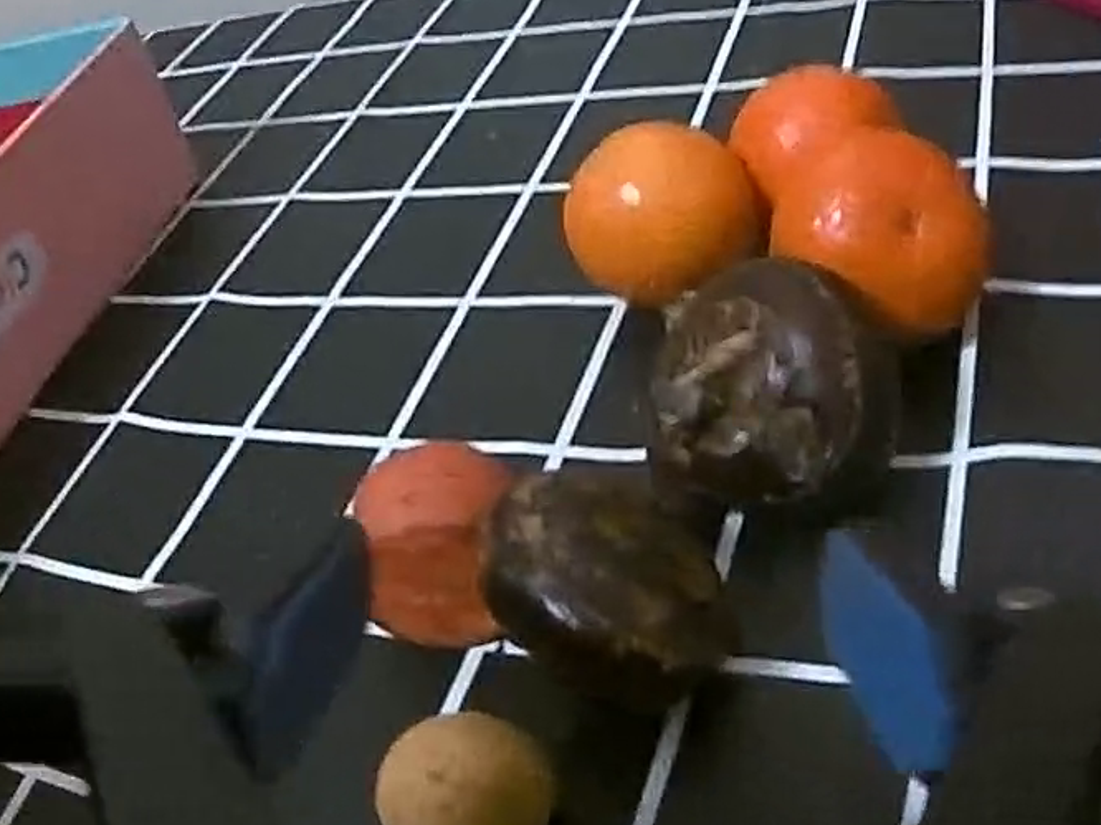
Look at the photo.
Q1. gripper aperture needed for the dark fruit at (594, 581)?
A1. I'd estimate 3.9 centimetres.

